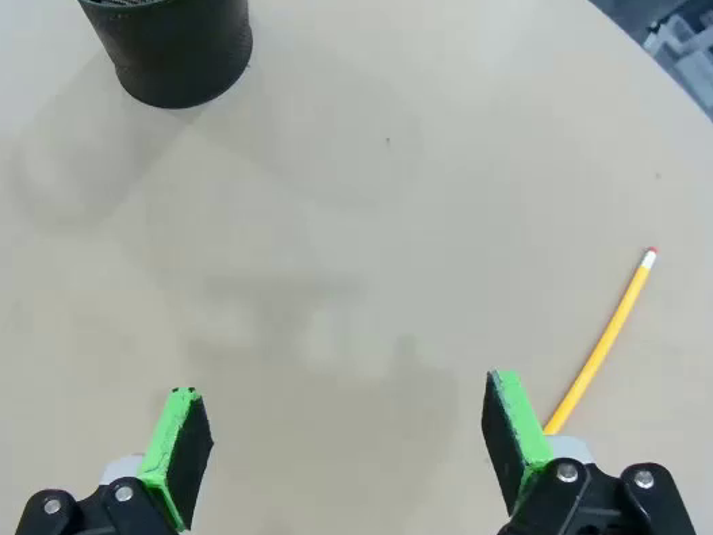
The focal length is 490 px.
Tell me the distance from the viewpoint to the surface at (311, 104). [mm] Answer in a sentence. The camera is 258 millimetres from the surface at (311, 104).
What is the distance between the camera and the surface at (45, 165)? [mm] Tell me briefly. Looks like 228 millimetres.
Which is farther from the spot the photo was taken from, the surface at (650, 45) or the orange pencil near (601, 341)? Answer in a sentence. The surface at (650, 45), it's more distant.
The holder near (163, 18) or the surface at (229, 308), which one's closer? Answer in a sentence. That would be the holder near (163, 18).
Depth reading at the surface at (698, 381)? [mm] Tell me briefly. 286 millimetres.
